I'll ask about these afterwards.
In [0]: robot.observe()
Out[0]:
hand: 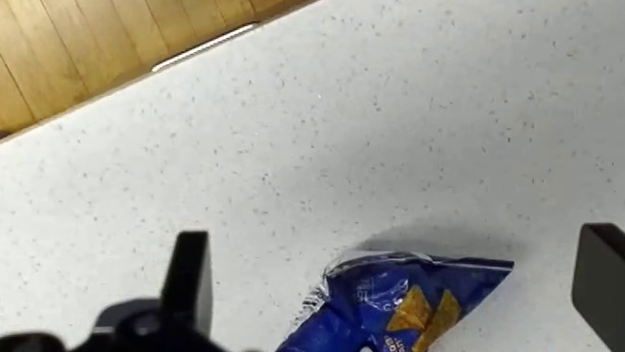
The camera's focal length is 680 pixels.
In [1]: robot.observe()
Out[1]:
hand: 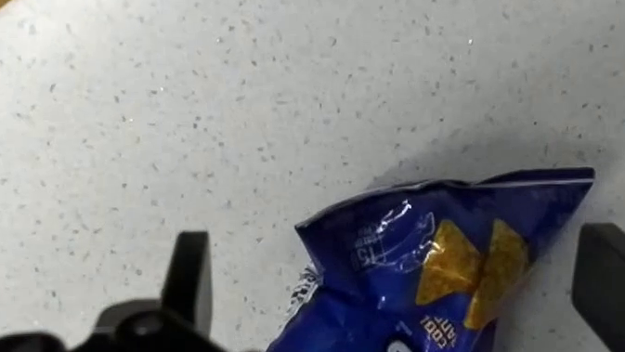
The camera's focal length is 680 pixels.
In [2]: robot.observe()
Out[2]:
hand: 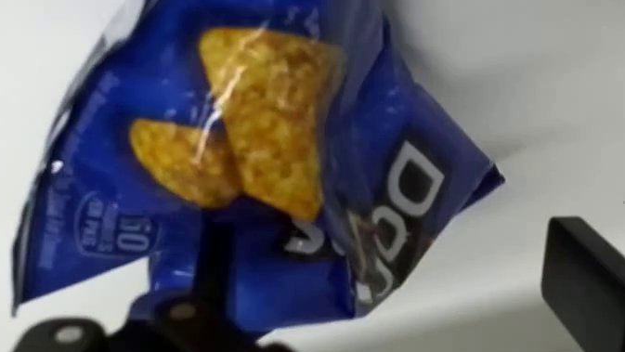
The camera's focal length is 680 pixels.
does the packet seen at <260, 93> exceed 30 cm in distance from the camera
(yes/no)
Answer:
No.
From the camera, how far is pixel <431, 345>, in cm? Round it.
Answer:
37
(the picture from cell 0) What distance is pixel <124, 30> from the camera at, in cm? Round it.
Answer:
125
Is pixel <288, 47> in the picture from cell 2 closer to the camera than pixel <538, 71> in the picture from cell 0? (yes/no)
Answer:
Yes.
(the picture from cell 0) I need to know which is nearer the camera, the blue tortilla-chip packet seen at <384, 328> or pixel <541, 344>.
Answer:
blue tortilla-chip packet seen at <384, 328>
